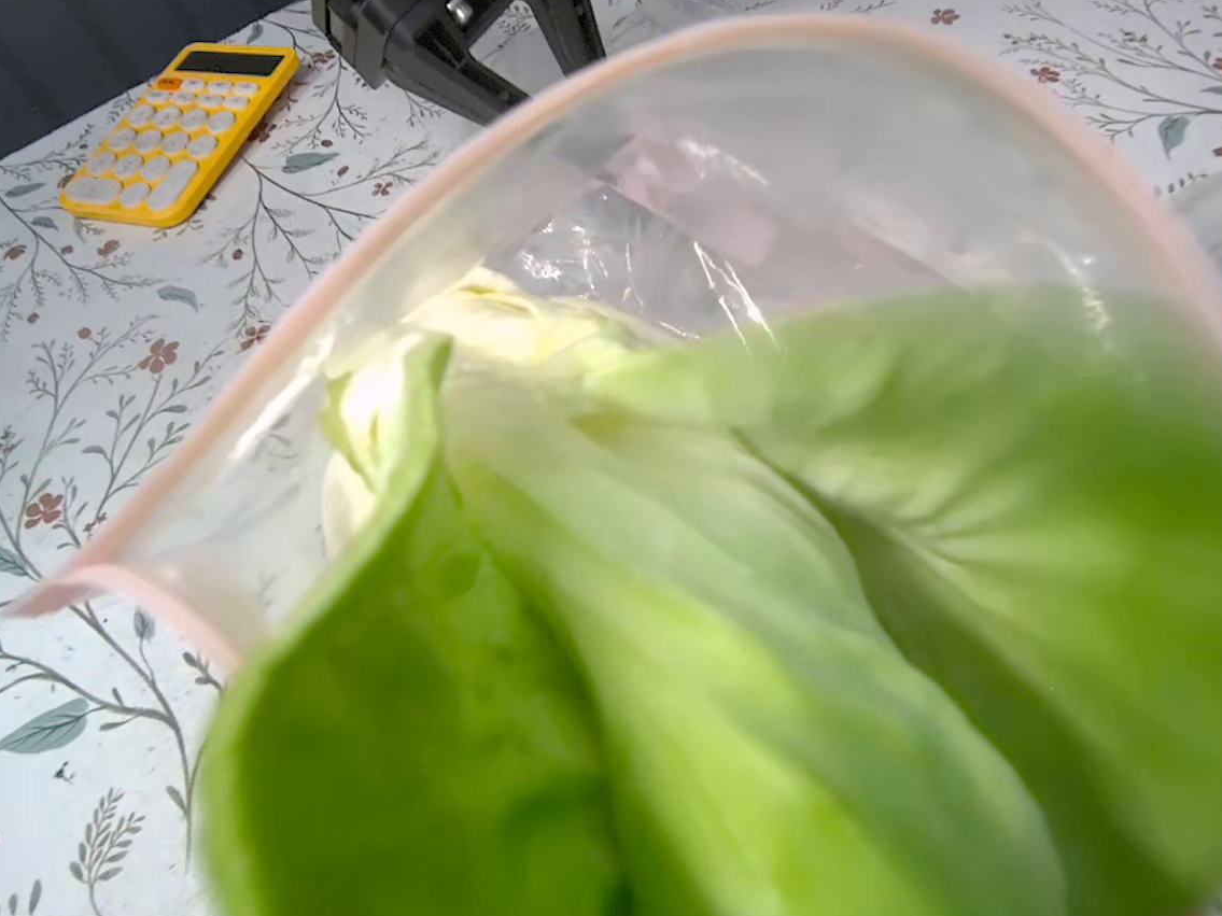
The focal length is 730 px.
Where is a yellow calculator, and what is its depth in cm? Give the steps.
Position in the image: (160, 157)
Opposite edges: (110, 219), (256, 47)
Size in the image = √((256 − 110)² + (219 − 47)²) = 226 px
True size ≈ 13.8 cm
Depth = focal length × true size ÷ size in the image = 730 × 13.8 ÷ 226 = 44.6 cm
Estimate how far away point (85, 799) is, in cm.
23.4
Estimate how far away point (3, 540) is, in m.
0.292
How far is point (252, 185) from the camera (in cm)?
40.9
